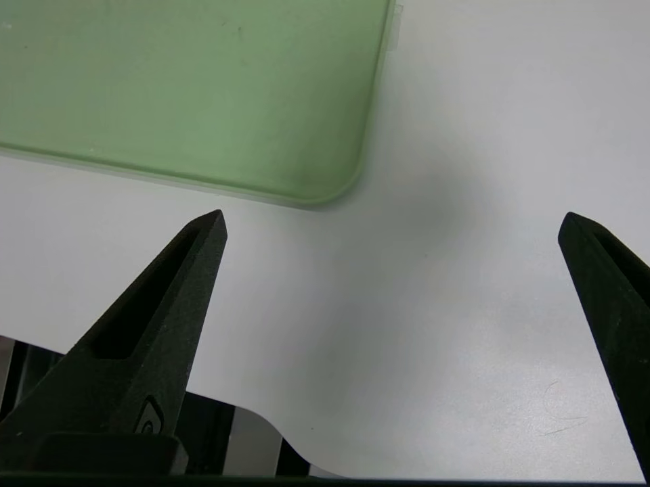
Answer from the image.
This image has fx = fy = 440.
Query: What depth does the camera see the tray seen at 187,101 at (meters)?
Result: 0.321 meters from the camera.
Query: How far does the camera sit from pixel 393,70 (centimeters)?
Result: It's roughly 28.4 centimeters from the lens.
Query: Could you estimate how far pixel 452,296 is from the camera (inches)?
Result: Depth: 10.5 inches.
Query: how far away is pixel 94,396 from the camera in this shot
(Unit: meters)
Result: 0.067 meters.
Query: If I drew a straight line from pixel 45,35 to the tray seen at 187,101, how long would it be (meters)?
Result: ~0.141 meters
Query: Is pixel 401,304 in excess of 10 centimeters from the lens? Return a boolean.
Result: true
